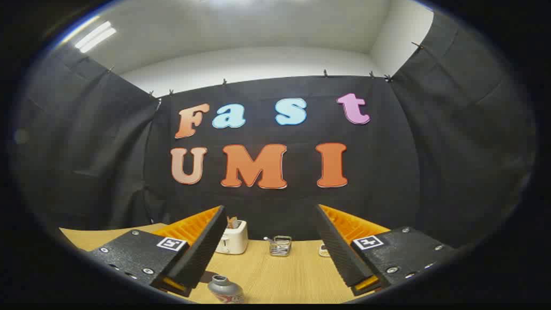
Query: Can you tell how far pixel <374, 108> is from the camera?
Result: Around 1048 mm.
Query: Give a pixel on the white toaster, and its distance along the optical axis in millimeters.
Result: <233, 237>, 714 mm
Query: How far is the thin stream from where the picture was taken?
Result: This image doesn't seem to have a thin stream in it.
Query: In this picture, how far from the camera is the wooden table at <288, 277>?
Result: Looks like 502 mm.
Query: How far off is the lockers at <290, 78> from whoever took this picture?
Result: I can't find the lockers in this picture.
